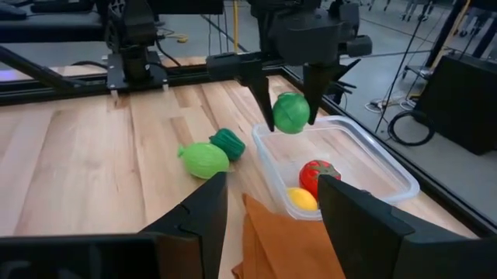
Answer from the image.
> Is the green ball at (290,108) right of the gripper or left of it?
right
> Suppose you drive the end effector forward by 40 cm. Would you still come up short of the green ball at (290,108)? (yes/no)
no
